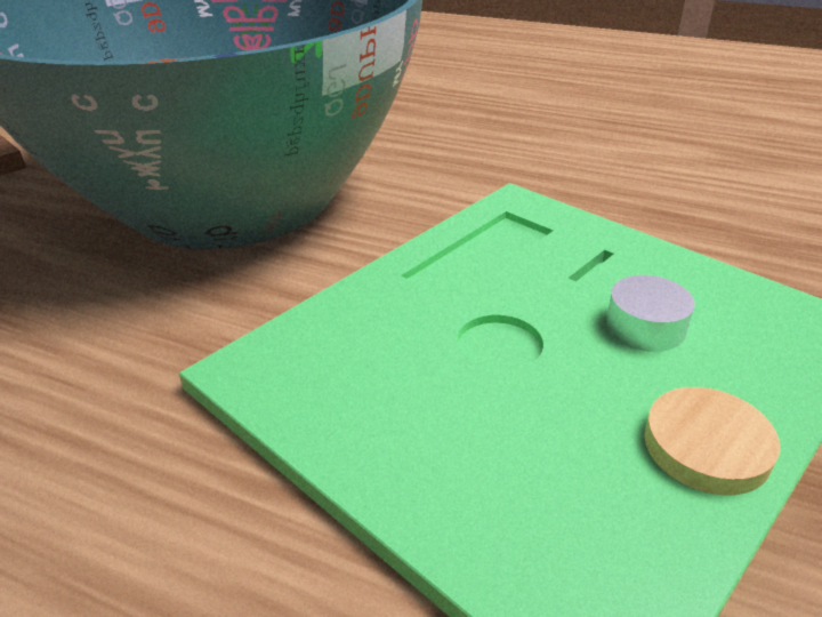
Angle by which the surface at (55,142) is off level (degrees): 68°
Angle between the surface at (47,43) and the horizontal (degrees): 69°
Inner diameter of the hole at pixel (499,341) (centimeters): 3.3 cm
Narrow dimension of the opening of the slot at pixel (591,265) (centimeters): 0.5 cm
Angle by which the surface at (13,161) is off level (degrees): 90°
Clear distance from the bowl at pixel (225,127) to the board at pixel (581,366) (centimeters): 4.3 cm
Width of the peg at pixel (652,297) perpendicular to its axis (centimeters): 3.0 cm
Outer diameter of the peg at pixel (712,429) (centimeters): 3.9 cm
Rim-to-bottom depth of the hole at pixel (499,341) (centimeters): 0.4 cm
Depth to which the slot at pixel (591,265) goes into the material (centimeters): 0.6 cm
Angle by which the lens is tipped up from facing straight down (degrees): 53°
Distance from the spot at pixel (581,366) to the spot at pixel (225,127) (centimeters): 15.9 cm
